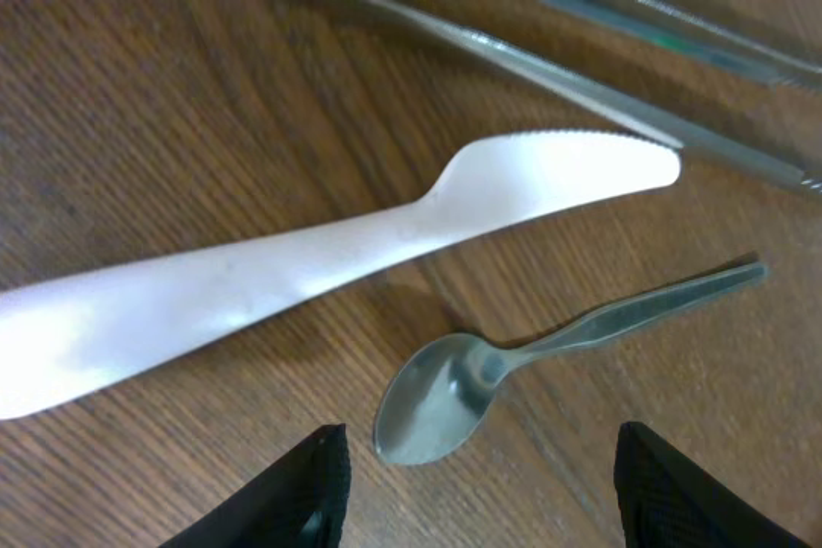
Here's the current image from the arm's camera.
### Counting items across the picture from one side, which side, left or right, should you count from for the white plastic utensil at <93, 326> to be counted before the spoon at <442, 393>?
Left

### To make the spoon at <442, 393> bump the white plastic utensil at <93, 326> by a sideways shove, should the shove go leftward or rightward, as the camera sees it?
Leftward

